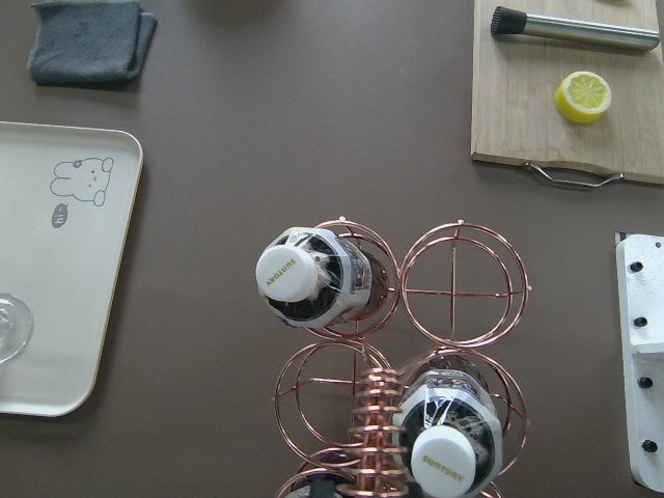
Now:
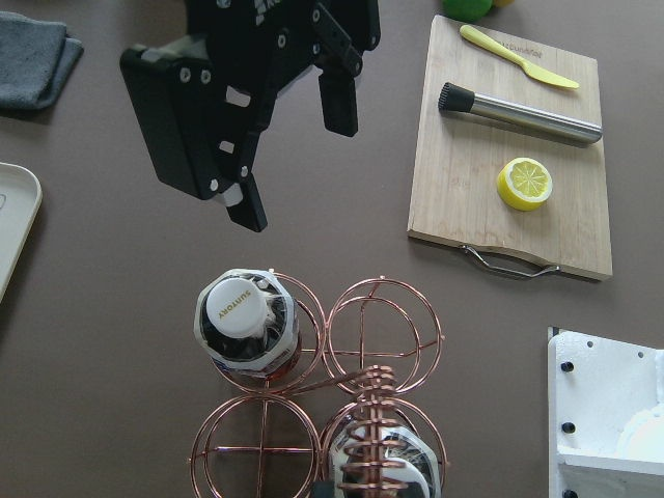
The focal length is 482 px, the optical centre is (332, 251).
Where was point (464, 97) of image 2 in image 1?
[516, 19]
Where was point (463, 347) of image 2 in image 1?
[532, 256]
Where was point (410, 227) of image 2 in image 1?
[473, 150]
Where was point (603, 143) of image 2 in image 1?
[661, 49]
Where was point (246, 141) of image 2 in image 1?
moved
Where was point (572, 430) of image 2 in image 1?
[644, 323]
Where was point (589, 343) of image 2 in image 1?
[657, 244]
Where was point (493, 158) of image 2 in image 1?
[549, 76]
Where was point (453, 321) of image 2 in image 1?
[522, 233]
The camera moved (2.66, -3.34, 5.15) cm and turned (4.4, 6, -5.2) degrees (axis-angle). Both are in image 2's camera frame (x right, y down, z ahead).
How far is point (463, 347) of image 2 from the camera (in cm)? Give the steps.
Same point in image 1: (532, 256)
Lens distortion: small
Corrected for the turn = (532, 256) rotated by (-4.4, -6, 5.2) degrees = (473, 308)
Shift in y = 308 - 347 = -39 px
Pixels from centre = 308 - 251 = 57 px
Depth = (focal length * move down - pixels from centre * move ahead) / shift = (482 * (-3.34) - 57 * 5.15) / (-39) = (-1609.88 - 293.55) / (-39) = -1903.43 / (-39) = 48.8 cm
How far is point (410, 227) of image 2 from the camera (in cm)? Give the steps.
Same point in image 1: (473, 150)
Lens distortion: small
Corrected for the turn = (473, 150) rotated by (-4.4, -6, 5.2) degrees = (425, 201)
Shift in y = 201 - 227 = -26 px
Pixels from centre = 201 - 251 = -50 px
Depth = (focal length * move down - pixels from centre * move ahead) / shift = (482 * (-3.34) - (-50) * 5.15) / (-26) = (-1609.88 - (-257.5)) / (-26) = -1352.38 / (-26) = 52.0 cm
